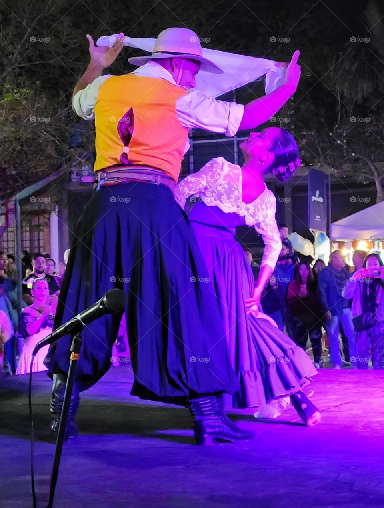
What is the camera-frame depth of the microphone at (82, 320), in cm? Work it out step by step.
Edges: (36, 344), (125, 298)
Real size parallel to the image plane ≈ 26.9 cm
Apparent size = sqrt((125 - 36)^2 + (344 - 298)^2) = 100 px
Focal length ≈ 800 px
Distance = focal length * real size / apparent size = 800 * 26.9 / 100 = 215.2 cm
